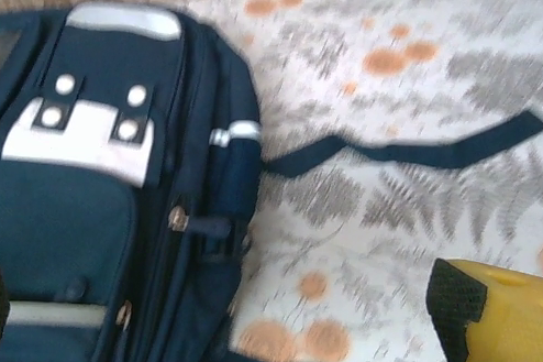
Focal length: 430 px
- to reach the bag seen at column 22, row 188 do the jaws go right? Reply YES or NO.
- NO
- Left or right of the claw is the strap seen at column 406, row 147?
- Right
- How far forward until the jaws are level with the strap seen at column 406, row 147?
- Approx. 26.0cm
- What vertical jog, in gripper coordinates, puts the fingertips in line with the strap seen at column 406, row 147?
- Down: 10.9cm
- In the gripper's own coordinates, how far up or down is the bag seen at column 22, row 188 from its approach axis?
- Down: 8.8cm
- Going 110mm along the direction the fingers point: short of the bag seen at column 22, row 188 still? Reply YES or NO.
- YES
